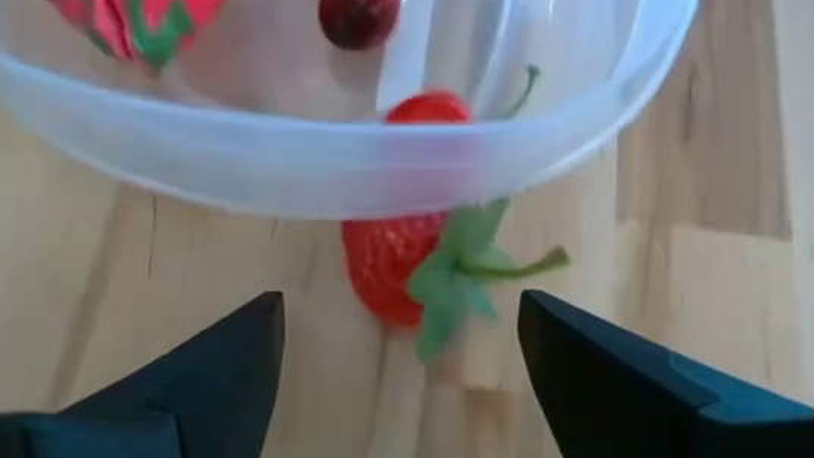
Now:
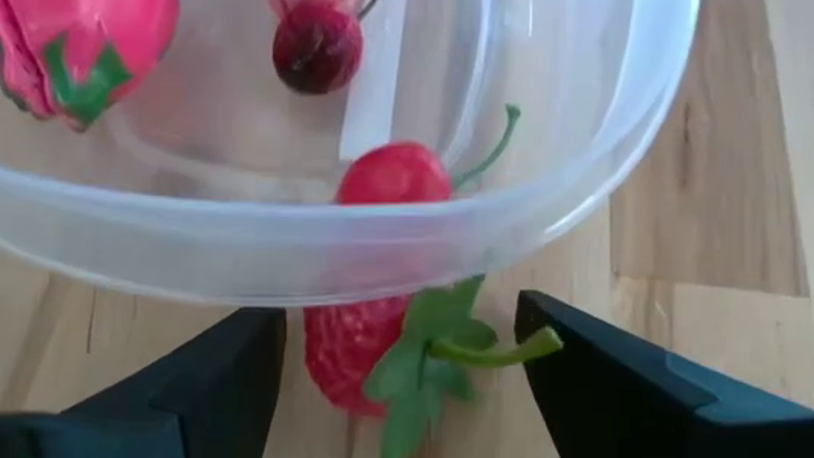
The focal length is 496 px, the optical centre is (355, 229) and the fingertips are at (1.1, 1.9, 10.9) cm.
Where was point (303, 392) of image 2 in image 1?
[343, 305]
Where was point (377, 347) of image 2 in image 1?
[415, 260]
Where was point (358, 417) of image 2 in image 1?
[392, 327]
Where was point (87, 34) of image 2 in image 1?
out of view
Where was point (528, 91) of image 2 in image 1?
[547, 57]
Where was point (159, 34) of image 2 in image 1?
out of view
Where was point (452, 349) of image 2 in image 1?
[478, 267]
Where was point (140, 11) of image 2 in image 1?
out of view
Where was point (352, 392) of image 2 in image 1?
[391, 300]
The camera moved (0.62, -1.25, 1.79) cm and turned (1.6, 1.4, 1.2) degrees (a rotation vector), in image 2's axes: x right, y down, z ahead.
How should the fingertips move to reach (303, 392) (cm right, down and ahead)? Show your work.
In image 1: (343, 305)
Lens distortion: small
Corrected for the turn = (343, 305) rotated by (-1.6, -1.4, -1.2) degrees = (333, 320)
Parallax in y = 320 - 392 = -72 px
Pixels from centre = 320 - 229 = 91 px
Depth = (focal length * move down - pixels from centre * move ahead) / parallax = (496 * (-1.25) - 91 * 1.79) / (-72) = (-620 - 162.89) / (-72) = -782.89 / (-72) = 10.9 cm
Right of the camera = (x - centre x) * depth / focal length = (303 - 355) * 10.9 / 496 = -1.1 cm
Down from the camera = (y - centre y) * depth / focal length = (392 - 229) * 10.9 / 496 = 3.6 cm
From the fingertips = (right, down, depth) - fingertips = (-1.1, 3.6, 10.9) - (1.1, 1.9, 10.9) = (-2.2, 1.7, 0.0) cm
Between the fingers? maybe
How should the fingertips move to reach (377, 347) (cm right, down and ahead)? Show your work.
In image 1: (415, 260)
Lens distortion: small
Corrected for the turn = (415, 260) rotated by (-1.6, -1.4, -1.2) degrees = (404, 273)
Parallax in y = 273 - 347 = -74 px
Pixels from centre = 273 - 229 = 44 px
Depth = (focal length * move down - pixels from centre * move ahead) / parallax = (496 * (-1.25) - 44 * 1.79) / (-74) = (-620 - 78.76) / (-74) = -698.76 / (-74) = 9.4 cm
Right of the camera = (x - centre x) * depth / focal length = (377 - 355) * 9.4 / 496 = 0.4 cm
Down from the camera = (y - centre y) * depth / focal length = (347 - 229) * 9.4 / 496 = 2.2 cm
From the fingertips = (right, down, depth) - fingertips = (0.4, 2.2, 9.4) - (1.1, 1.9, 10.9) = (-0.7, 0.3, -1.5) cm
Between the fingers? yes
